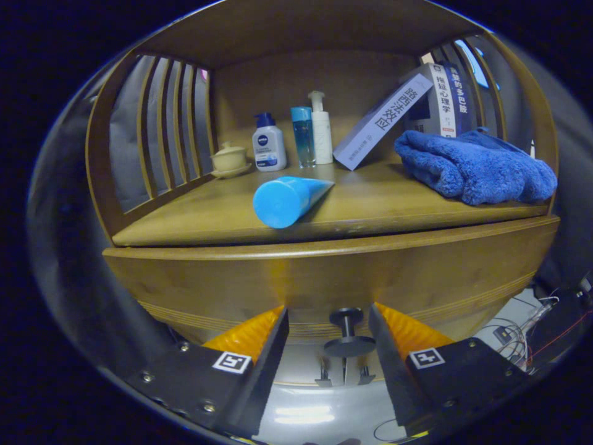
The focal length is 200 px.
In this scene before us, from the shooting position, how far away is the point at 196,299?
5.82 inches

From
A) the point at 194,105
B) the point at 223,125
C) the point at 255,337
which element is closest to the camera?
the point at 255,337

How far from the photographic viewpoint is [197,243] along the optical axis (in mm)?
149

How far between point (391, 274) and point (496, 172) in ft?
0.44

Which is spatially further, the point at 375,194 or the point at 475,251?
the point at 375,194

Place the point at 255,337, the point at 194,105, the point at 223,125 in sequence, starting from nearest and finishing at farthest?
the point at 255,337 < the point at 194,105 < the point at 223,125

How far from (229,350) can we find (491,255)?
0.641 feet

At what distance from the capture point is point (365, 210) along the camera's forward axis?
0.459ft

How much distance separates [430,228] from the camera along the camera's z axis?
0.12 meters

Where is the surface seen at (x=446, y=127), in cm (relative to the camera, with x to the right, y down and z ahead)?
(23.5, -18.8, 22.9)

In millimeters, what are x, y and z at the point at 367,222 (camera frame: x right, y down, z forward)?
(45, 0, 125)

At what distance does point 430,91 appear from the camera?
8.42 inches

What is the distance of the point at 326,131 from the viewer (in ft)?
1.20

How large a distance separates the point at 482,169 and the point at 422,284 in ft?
0.39

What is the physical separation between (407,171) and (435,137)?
0.341 feet

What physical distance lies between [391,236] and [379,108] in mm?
279

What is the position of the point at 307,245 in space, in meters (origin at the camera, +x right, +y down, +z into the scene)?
(0.007, 0.016, 0.121)

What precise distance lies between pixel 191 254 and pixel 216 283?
0.098ft

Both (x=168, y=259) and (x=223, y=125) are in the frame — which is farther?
(x=223, y=125)

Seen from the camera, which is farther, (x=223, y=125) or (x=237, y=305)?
(x=223, y=125)

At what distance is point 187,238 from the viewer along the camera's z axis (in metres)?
0.15

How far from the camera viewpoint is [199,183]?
38.4cm

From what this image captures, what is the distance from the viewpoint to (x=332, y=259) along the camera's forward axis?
0.11 m
